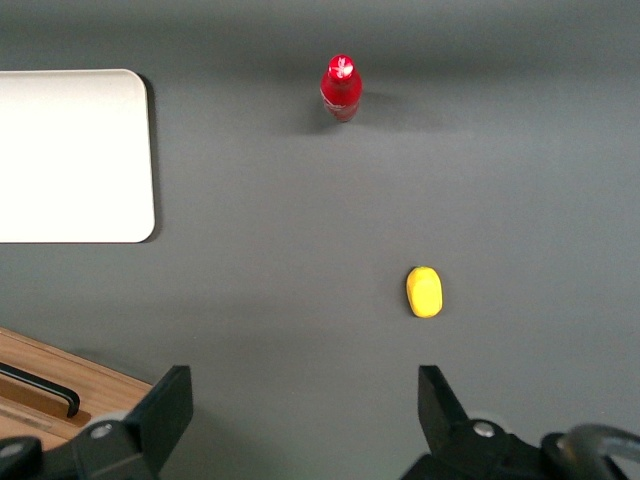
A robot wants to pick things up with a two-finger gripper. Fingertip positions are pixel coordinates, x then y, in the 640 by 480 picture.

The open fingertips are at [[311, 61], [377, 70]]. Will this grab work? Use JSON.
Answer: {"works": true}

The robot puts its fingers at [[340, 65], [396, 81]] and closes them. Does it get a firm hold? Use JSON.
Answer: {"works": false, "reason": "finger_hits_object"}

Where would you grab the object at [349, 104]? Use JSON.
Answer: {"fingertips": [[312, 90], [371, 68]]}

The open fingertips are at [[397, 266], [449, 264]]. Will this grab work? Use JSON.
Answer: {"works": false, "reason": "slips"}

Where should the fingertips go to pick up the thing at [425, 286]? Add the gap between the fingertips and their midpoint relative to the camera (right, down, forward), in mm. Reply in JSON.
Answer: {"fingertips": [[400, 293], [444, 286]], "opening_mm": 70, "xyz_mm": [153, 78, 606]}

